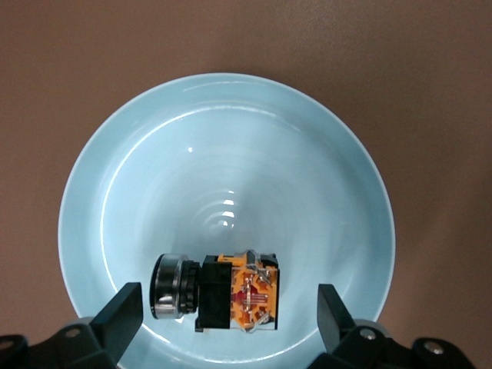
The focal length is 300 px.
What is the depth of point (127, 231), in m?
0.180
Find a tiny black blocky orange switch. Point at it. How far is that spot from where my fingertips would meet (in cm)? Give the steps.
Where the fingertips would meet: at (229, 300), depth: about 16.4 cm
Tiny black blocky orange switch: at (217, 292), depth: about 15.1 cm
Ahead = object depth - fingertip depth = 15.1 - 16.4 = -1.3 cm
Right of the fingertips: about -0.6 cm
Down from the fingertips: about -0.9 cm
Distance = sqrt(ahead^2 + right^2 + down^2) = sqrt((-1.3)^2 + (-0.6)^2 + (-0.9)^2) = 1.7 cm
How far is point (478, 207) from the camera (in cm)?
17.2
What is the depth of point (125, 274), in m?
0.181
